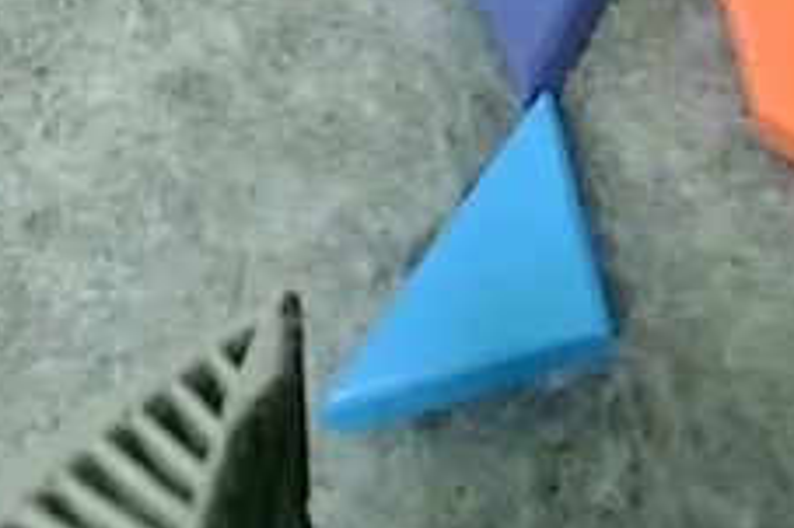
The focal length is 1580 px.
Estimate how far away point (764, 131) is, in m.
0.191
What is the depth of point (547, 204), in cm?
18.4
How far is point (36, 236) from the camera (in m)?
0.204
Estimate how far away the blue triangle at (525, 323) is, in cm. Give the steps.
Physical span ≈ 2.3 cm
Opposite edges: (427, 252), (586, 367)
Apparent span = √((586 - 427)² + (367 - 252)²) = 196 px
Depth = focal length × physical span / apparent span = 1580 × 2.3 / 196 = 18.5 cm
